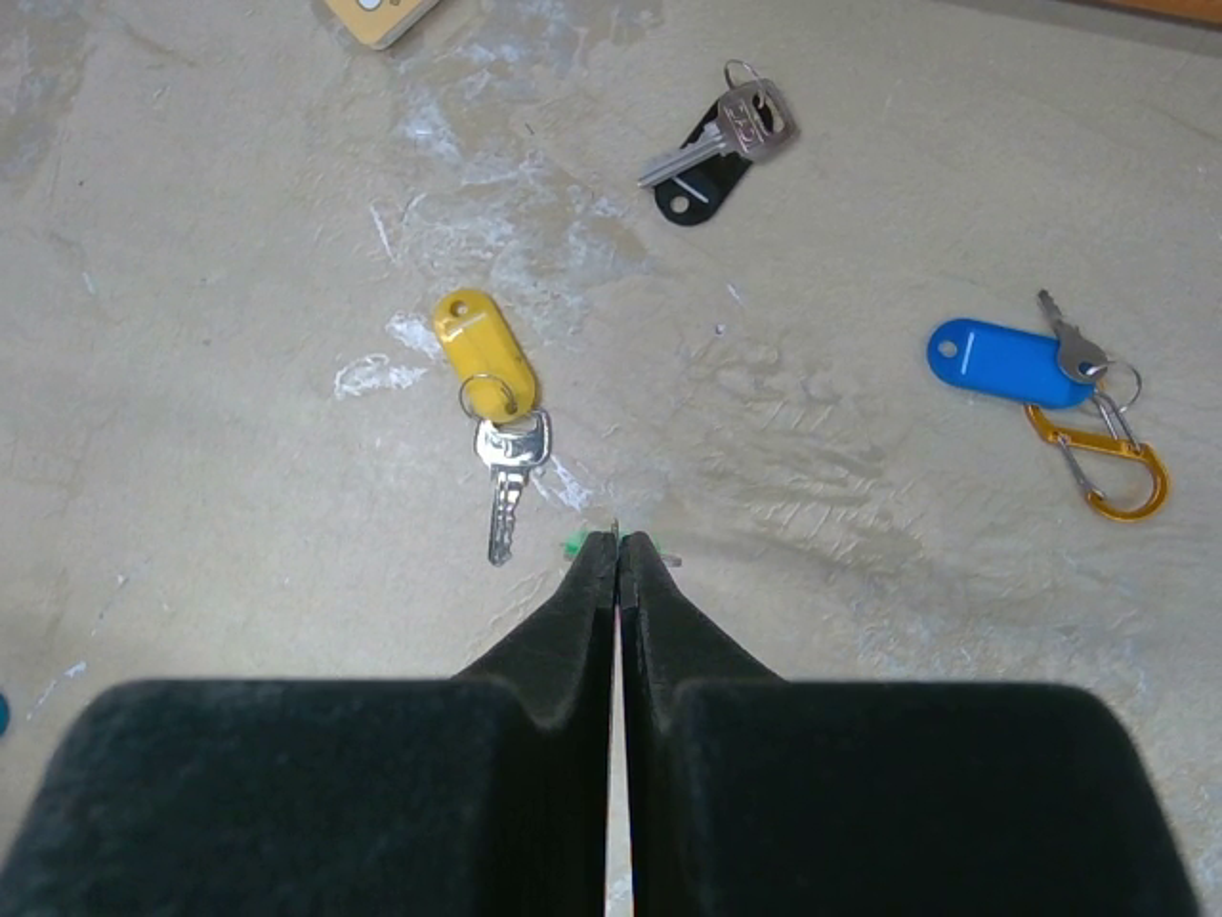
The physical length of the yellow-tagged key located at (499, 392) comes to roughly 49 millimetres.
Relative to the camera, the yellow-tagged key located at (499, 392) sits at a depth of 246 millimetres.
The z-distance from the camera to the blue-tagged key located at (974, 354) is 229 millimetres.
The breadth of the blue-tagged key located at (974, 354) is about 21 millimetres.
Side to side, the width of the yellow-tagged key located at (499, 392) is about 21 millimetres.
The blue-tagged key located at (974, 354) and the yellow-tagged key located at (499, 392) are 150 millimetres apart.
